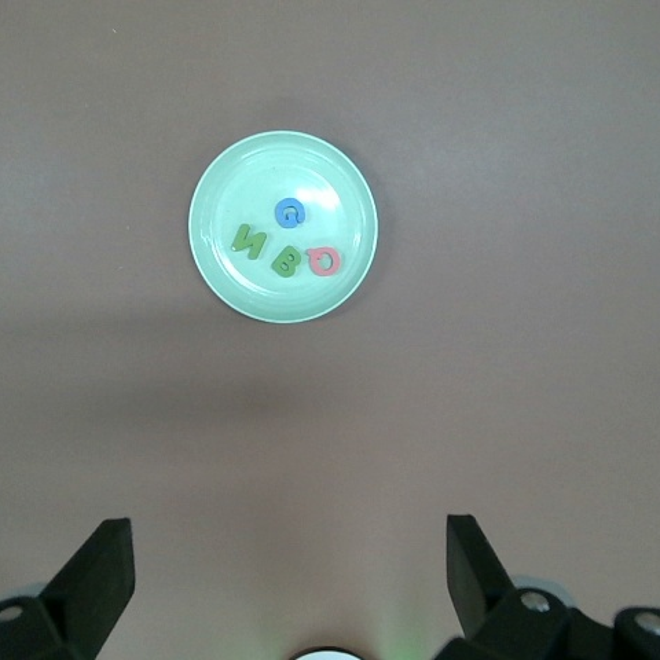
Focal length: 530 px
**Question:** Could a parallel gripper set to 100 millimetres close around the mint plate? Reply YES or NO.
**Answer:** NO

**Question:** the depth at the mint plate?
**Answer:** 554 millimetres or so.

